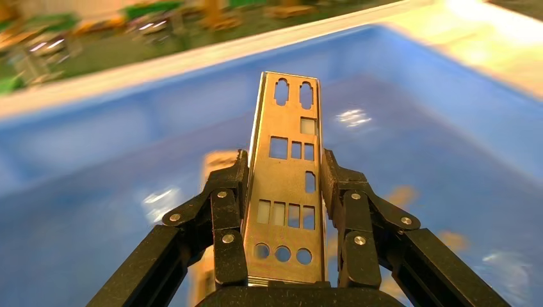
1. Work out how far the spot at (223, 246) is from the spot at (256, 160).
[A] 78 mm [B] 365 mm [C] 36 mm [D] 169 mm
[A] 78 mm
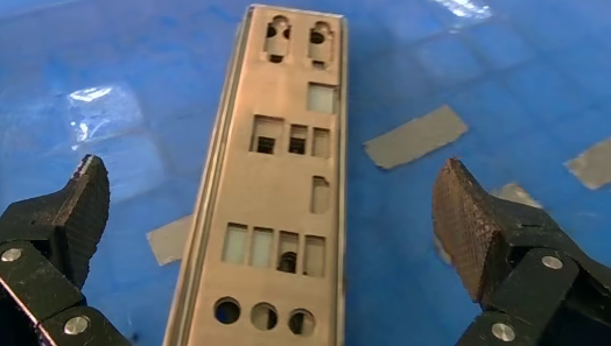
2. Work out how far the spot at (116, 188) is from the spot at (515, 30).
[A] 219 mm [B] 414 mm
[A] 219 mm
